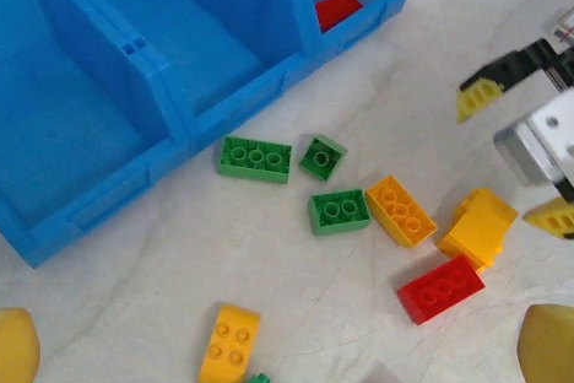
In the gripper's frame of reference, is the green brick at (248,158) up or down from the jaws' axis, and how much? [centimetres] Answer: down 12.7 cm
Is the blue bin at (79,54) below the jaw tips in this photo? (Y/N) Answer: N
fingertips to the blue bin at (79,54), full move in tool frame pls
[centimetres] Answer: left 19.1 cm; down 4.9 cm; forward 40.0 cm
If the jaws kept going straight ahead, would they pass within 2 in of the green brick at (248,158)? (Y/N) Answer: N
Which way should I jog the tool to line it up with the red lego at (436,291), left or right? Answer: right
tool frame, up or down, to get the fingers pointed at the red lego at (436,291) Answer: down
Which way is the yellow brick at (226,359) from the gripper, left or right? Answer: left
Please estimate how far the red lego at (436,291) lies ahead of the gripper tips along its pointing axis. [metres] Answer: 0.233 m
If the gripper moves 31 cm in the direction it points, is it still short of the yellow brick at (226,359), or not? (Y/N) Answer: N
